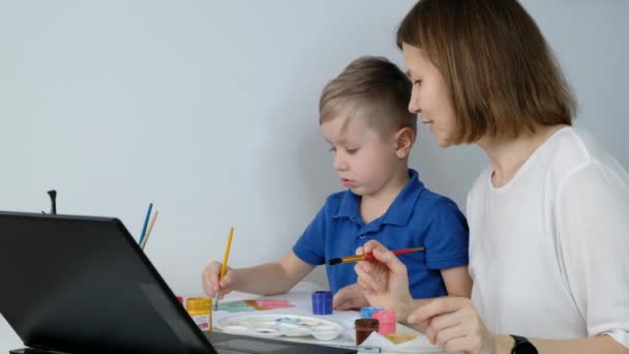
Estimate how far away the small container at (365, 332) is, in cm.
109.8
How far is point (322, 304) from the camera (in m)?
1.349
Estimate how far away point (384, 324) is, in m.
1.128
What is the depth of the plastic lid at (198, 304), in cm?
121.7
